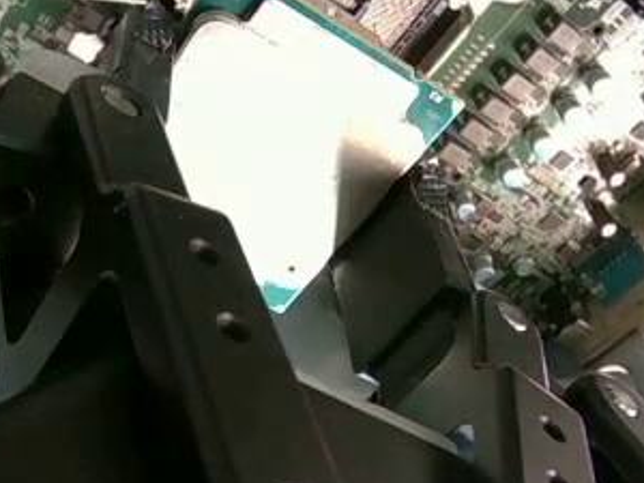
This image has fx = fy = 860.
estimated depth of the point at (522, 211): 13.2 in.
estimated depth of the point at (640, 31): 11.7 in.
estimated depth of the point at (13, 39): 11.0 in.
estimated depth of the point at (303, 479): 2.9 in.
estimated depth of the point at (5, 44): 11.0 in.
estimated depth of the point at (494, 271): 13.6 in.
